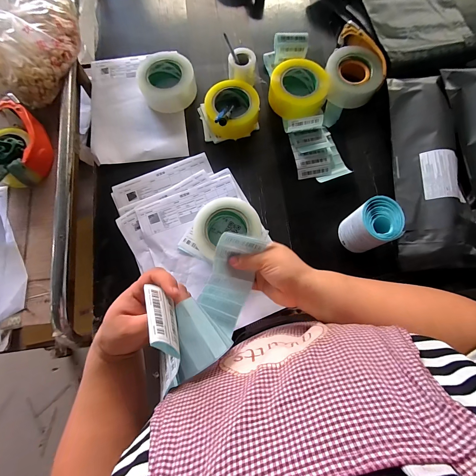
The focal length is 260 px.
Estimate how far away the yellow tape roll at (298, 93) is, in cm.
56.9
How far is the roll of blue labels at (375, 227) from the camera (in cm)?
46.9
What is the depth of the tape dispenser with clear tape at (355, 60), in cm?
58.7
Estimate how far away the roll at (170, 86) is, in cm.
58.1
